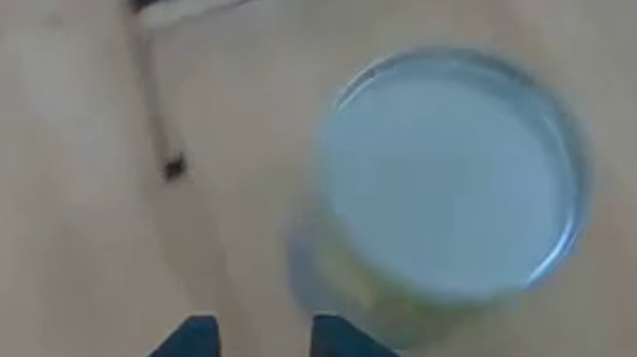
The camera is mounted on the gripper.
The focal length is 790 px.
- the can at [448, 183] camera range (cm): 21
- estimated depth of the point at [88, 346] (cm): 41
- distance from camera to the point at [516, 25] (cm): 34
- farther from camera (the point at [61, 117] vs the point at [538, 129]): point at [61, 117]
- sensor-to-point at [35, 137] distance (cm): 45
- depth to the point at [212, 1] (cm): 33
- estimated depth of the point at [32, 227] (cm): 43
